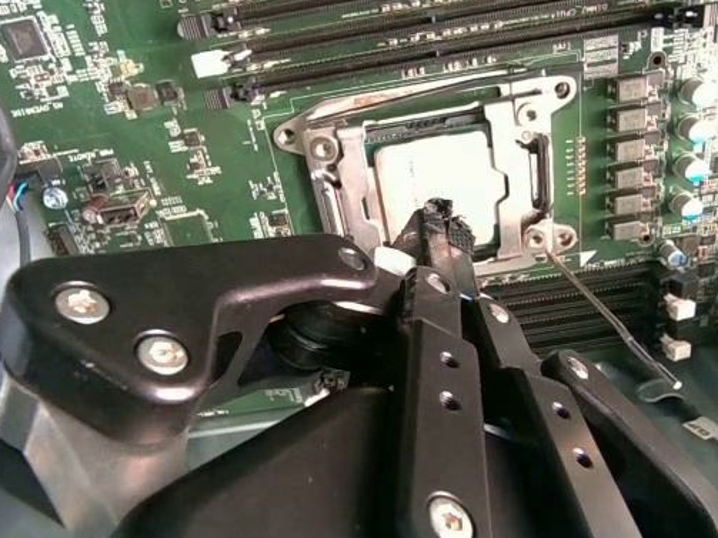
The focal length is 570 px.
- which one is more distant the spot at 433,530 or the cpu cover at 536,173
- I'd go with the cpu cover at 536,173.
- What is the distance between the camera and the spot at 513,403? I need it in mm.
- Maybe 96 mm.
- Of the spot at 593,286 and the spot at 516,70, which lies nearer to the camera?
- The spot at 516,70 is nearer the lens.
